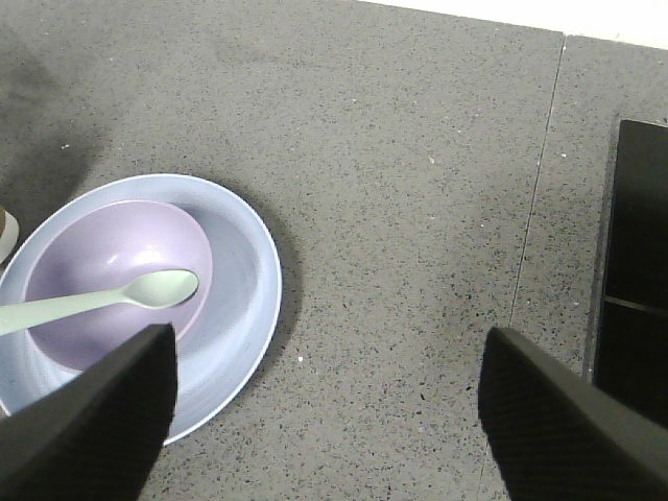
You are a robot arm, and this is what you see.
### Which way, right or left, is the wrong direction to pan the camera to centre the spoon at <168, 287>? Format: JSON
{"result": "right"}

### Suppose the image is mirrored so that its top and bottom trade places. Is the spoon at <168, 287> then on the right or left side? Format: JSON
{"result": "left"}

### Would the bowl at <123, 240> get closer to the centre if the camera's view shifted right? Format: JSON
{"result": "no"}

